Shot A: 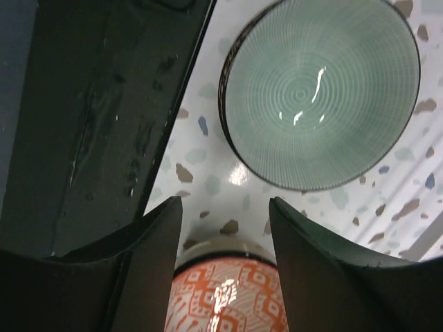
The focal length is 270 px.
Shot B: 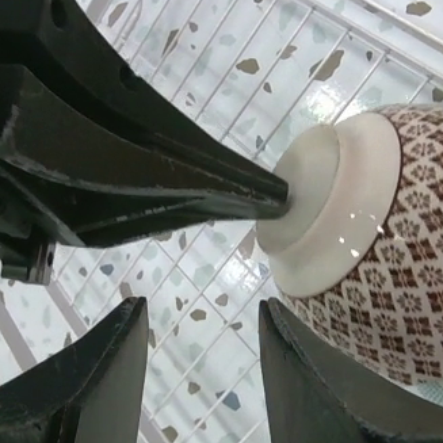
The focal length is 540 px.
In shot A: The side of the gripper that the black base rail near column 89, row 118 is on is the left.
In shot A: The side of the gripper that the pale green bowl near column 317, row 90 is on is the right.
